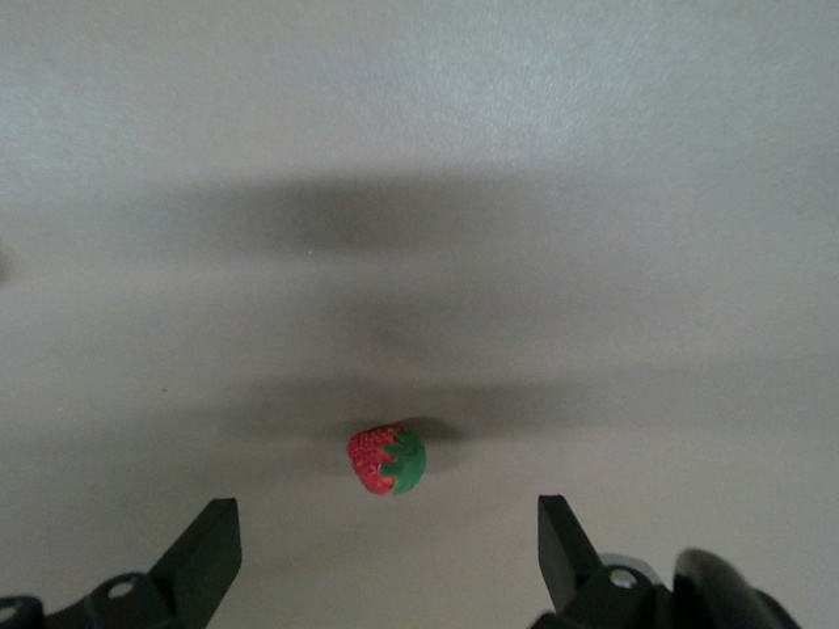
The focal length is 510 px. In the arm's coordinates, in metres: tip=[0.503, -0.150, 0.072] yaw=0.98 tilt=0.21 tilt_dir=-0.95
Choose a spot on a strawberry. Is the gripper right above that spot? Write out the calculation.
Strawberry: pixel (386, 452)
Spot straight below the gripper: (410, 393)
Gap right in the picture ~ -0.009 m
Gap up in the picture ~ -0.022 m
Picture right, in the arm's axes = (cos(yaw), sin(yaw)) = (cos(0.98), sin(0.98)) = (0.557, 0.830)
Picture up, in the arm's axes = (-sin(yaw), cos(yaw)) = (-0.830, 0.557)
Move = gap right * picture right + gap up * picture up = -0.009 * (0.557, 0.830) + (-0.022) * (-0.830, 0.557) = (0.013, -0.020) m
New position = tip + move = (0.503, -0.150) + (0.013, -0.020) = (0.516, -0.170) m
Length of the move = sqrt(0.013**2 + (-0.020)**2) = 0.024 m
Lined up (within 0.02 m)? 0.024 >= 0.02, so no
